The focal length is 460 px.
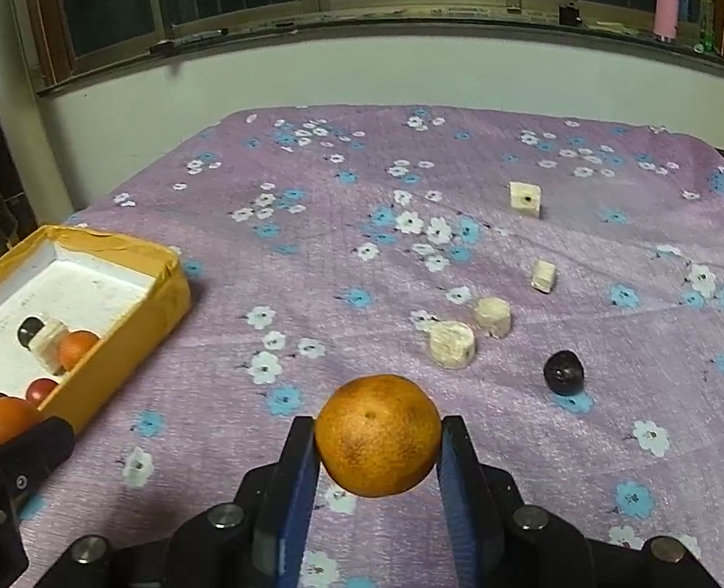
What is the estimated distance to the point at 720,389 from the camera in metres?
0.214

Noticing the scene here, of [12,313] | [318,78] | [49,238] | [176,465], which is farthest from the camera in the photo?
[318,78]

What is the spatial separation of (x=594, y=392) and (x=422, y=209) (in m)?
0.209

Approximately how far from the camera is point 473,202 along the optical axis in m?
0.401

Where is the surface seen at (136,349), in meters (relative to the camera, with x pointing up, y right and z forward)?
(-0.035, -0.148, 0.276)

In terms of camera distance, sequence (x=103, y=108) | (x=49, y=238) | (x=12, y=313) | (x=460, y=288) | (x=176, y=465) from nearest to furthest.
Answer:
(x=176, y=465), (x=460, y=288), (x=12, y=313), (x=49, y=238), (x=103, y=108)

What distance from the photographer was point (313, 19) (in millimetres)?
1180

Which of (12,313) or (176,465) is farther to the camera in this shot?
(12,313)

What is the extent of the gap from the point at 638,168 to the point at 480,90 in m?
0.834

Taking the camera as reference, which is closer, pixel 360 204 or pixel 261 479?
pixel 261 479

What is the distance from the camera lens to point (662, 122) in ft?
3.336

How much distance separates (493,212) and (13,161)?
5.970ft

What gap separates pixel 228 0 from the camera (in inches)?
54.22

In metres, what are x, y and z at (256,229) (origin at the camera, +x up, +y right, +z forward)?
(0.059, -0.096, 0.412)

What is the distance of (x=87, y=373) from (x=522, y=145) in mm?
505

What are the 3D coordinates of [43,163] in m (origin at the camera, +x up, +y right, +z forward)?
(0.553, -1.314, 1.523)

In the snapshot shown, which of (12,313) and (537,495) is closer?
(537,495)

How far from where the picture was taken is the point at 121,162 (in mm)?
1673

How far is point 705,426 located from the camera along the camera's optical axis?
0.198 meters

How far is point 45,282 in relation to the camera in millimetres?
369

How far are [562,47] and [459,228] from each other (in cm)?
99.2

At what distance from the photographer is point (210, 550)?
0.064 metres

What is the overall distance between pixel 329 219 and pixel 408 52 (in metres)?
0.975
